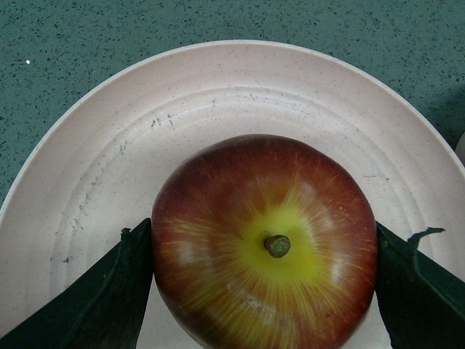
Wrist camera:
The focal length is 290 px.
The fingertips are 5.7 cm off the countertop.
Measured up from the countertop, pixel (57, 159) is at 2.5 cm.
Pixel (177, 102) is 1.6 cm above the countertop.
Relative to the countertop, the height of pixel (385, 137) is 1.8 cm.
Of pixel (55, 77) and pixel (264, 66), pixel (264, 66) is higher.
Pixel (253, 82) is 1.8 cm above the countertop.
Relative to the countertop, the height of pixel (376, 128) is 1.8 cm.
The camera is 15.9 cm above the countertop.
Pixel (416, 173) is 1.8 cm above the countertop.
